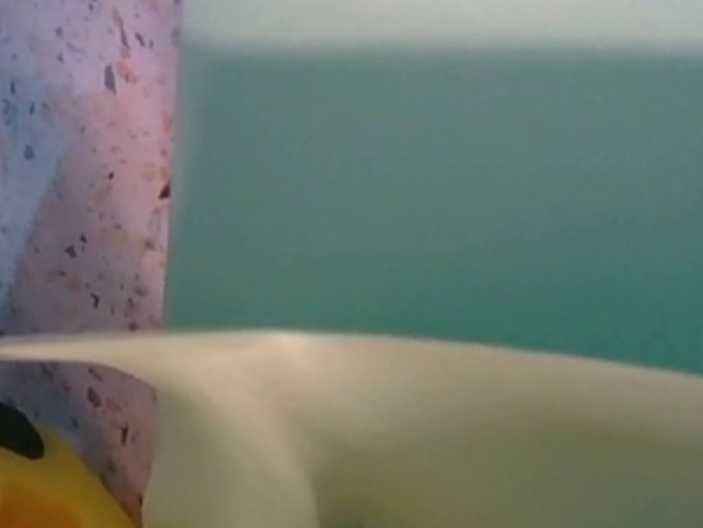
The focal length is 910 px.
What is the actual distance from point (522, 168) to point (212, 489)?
0.172 ft

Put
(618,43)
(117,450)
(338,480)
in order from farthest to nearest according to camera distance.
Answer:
(117,450)
(338,480)
(618,43)

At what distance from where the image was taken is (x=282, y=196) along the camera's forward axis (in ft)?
0.301

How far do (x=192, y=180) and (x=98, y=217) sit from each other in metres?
0.017

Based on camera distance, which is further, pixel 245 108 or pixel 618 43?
pixel 245 108

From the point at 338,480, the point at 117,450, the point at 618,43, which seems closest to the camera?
the point at 618,43

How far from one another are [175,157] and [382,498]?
1.69 inches

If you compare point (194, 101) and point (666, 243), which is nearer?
point (666, 243)

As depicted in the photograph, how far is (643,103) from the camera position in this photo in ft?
0.226

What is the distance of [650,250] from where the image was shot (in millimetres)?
71

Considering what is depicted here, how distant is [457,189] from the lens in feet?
0.261

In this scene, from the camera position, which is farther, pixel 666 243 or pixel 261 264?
pixel 261 264

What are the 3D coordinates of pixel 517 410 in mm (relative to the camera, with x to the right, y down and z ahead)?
(14, 13, 79)

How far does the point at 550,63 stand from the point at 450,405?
0.031m

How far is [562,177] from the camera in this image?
0.074m

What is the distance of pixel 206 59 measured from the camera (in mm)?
95

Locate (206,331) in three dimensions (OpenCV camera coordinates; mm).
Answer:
(-16, 8, 102)

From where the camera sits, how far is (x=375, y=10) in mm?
82

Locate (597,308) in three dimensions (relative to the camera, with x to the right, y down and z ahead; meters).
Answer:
(0.020, 0.004, 0.074)

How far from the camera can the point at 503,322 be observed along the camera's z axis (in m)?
0.079

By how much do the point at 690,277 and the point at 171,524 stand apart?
0.068m

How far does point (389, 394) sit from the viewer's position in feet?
0.283

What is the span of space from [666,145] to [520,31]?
0.015m
